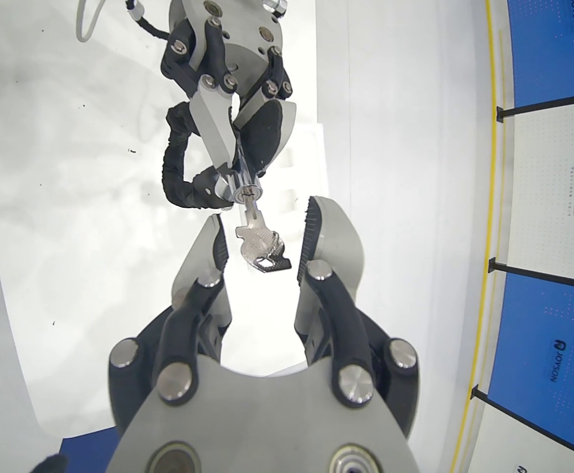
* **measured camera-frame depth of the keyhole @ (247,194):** 5.6 inches.
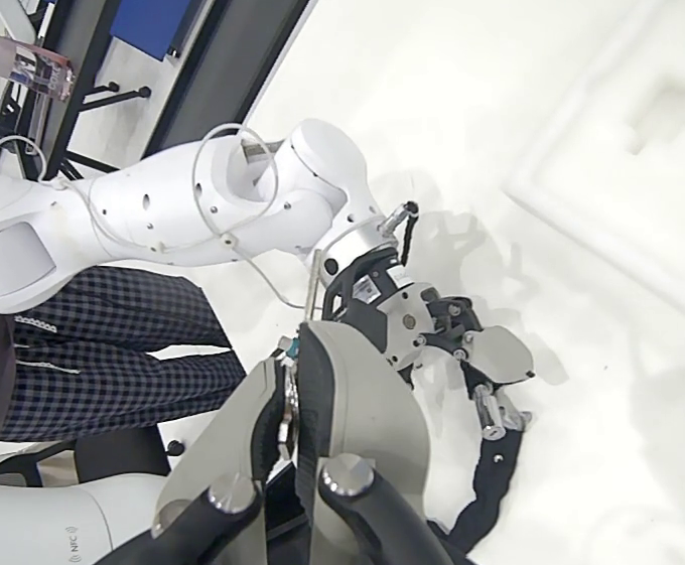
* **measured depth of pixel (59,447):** 55.7 inches.
